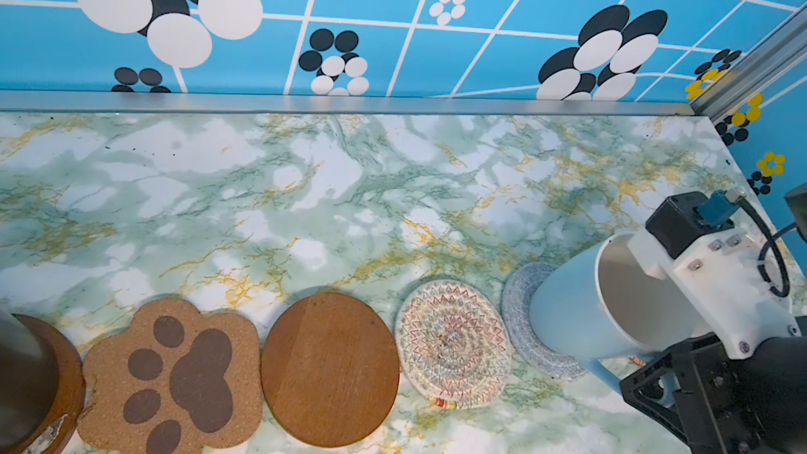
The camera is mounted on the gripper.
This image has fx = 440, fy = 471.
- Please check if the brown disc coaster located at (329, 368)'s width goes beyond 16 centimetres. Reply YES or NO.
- NO.
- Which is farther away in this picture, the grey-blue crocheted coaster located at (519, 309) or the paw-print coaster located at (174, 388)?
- The grey-blue crocheted coaster.
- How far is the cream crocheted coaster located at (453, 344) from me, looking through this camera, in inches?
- 14.9 inches.
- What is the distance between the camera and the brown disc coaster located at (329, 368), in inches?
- 13.5 inches.
